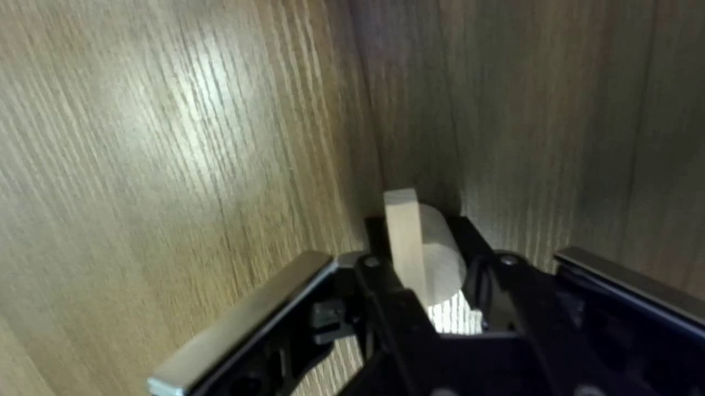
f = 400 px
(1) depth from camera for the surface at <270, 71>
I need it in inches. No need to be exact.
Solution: The surface at <270, 71> sits about 6 in away.
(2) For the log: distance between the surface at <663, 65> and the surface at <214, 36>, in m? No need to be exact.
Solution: About 0.17 m.
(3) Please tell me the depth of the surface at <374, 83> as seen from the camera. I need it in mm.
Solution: About 152 mm from the camera.
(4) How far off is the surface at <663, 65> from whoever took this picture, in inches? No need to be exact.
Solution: The surface at <663, 65> sits about 6 in away.
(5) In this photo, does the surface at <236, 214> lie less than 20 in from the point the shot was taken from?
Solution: Yes
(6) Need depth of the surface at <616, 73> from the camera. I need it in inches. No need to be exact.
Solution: Maybe 6 in.
